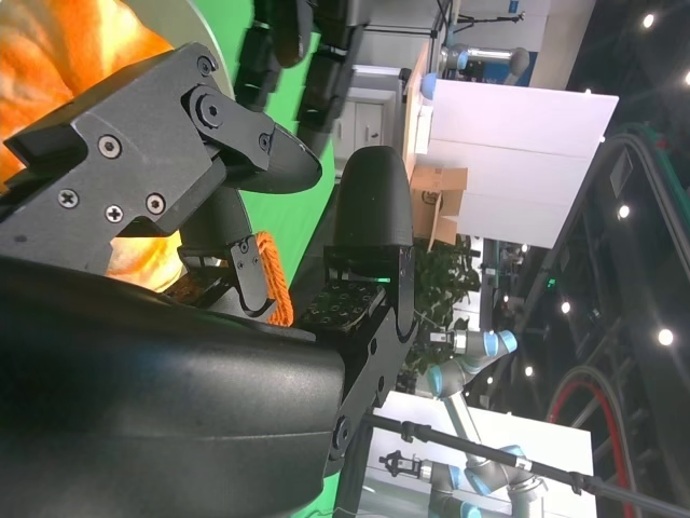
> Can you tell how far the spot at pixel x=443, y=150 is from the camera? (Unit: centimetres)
240.5
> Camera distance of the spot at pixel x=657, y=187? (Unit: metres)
3.258
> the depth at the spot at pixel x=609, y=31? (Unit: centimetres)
435.9
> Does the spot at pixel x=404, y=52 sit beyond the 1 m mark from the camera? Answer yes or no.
Yes.
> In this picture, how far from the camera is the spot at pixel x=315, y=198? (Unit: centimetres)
79.7
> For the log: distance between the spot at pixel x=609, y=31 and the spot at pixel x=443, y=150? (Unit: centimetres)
342.5
